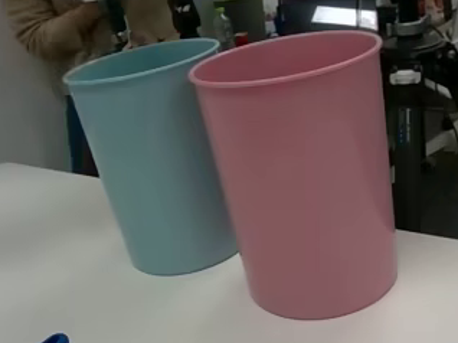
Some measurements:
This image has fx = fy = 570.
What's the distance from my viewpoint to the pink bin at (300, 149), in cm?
42.1
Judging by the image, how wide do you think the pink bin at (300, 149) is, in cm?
13.8
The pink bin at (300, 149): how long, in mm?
263
